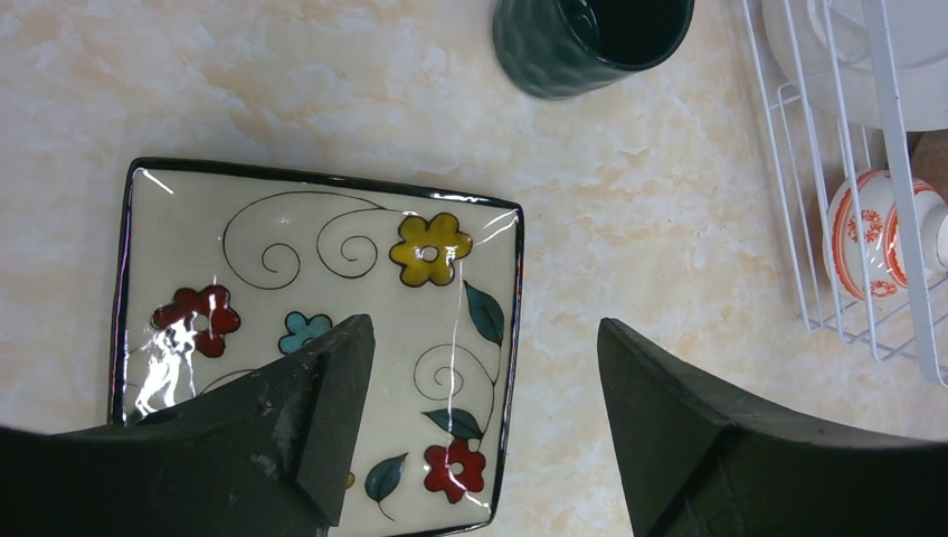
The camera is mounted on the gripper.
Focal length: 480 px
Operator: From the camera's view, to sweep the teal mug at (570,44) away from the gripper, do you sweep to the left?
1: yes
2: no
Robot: 2: no
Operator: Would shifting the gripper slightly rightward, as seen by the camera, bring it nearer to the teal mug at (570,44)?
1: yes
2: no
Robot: 1: yes
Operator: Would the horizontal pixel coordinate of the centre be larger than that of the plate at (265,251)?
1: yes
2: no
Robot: 1: yes
